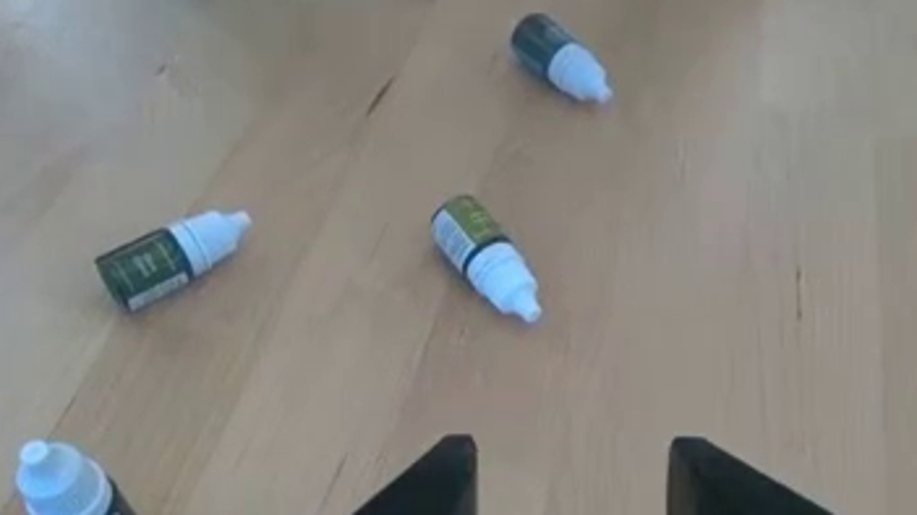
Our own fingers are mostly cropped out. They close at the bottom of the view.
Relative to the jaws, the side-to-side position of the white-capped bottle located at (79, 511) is ten centimetres left.
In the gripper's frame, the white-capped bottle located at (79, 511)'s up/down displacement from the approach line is four centimetres down.
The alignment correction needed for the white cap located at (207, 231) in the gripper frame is ten centimetres left and zero centimetres up.
